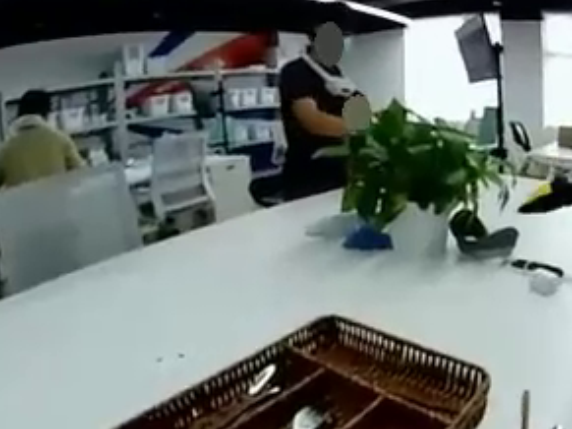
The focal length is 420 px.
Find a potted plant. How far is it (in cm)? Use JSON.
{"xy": [417, 170], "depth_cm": 78.3}
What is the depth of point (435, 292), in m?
0.751
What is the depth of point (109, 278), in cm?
89.0
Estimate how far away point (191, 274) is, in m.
0.890
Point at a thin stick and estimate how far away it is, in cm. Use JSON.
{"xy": [527, 390], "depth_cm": 47.0}
